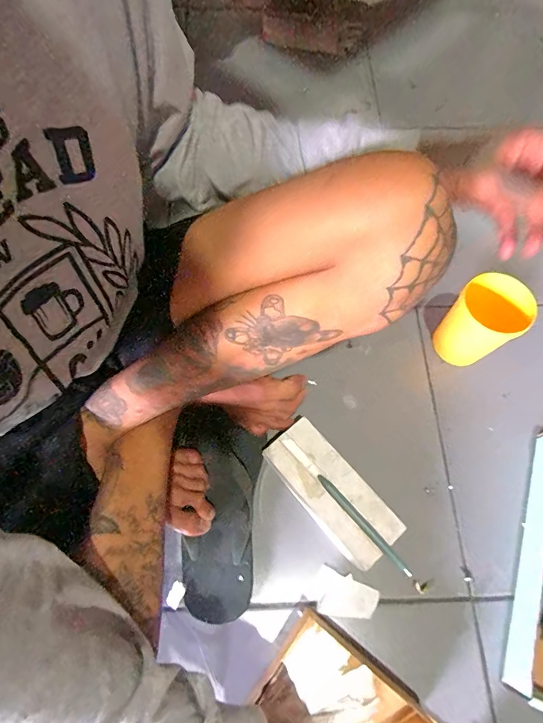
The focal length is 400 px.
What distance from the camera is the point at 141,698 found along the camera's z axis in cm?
27.8

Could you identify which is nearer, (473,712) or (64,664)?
(64,664)

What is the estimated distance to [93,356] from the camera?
1.253ft

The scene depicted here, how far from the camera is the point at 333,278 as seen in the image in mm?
306

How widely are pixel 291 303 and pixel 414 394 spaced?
32.3 centimetres

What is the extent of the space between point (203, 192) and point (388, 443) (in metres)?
0.39

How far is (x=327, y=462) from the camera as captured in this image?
1.644 ft

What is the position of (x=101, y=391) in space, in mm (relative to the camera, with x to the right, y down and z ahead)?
(-177, 31, 417)

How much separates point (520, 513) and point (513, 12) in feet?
3.83

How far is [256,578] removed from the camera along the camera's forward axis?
479 mm

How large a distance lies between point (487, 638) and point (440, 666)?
62 millimetres

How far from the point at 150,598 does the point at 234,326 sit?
0.845ft

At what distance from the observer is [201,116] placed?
1.257ft

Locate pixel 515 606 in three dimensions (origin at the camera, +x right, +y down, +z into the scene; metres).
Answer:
(0.278, 0.280, 0.458)

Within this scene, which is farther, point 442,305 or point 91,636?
point 442,305

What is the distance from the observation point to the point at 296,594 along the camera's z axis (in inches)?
18.78

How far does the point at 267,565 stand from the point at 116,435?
24.2cm

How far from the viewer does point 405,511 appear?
0.52 meters

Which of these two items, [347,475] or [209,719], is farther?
[347,475]

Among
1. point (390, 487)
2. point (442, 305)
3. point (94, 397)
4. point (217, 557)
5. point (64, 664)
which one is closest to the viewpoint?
point (64, 664)

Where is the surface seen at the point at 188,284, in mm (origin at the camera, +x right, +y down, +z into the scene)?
(-78, -73, 379)

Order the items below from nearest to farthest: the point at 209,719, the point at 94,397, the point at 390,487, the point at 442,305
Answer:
the point at 209,719, the point at 94,397, the point at 390,487, the point at 442,305

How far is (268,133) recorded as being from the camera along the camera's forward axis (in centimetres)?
37.0
